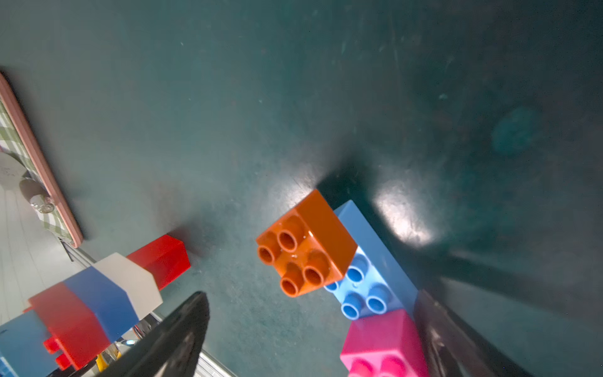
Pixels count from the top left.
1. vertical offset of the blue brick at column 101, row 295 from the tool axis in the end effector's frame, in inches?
Go 2.2 inches down.
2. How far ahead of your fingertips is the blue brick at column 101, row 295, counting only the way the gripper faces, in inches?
Roughly 1.9 inches ahead of the tips.
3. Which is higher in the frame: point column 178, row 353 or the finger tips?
In the frame, the finger tips appear higher than point column 178, row 353.
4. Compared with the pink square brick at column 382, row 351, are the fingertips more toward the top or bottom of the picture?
The fingertips are nearer the top of the picture than the pink square brick at column 382, row 351.
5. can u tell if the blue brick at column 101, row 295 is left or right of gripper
Left, judging by the image.
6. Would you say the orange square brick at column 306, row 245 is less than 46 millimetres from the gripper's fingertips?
yes
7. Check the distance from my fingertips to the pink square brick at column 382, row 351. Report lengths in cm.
The pink square brick at column 382, row 351 is 3.4 centimetres away.
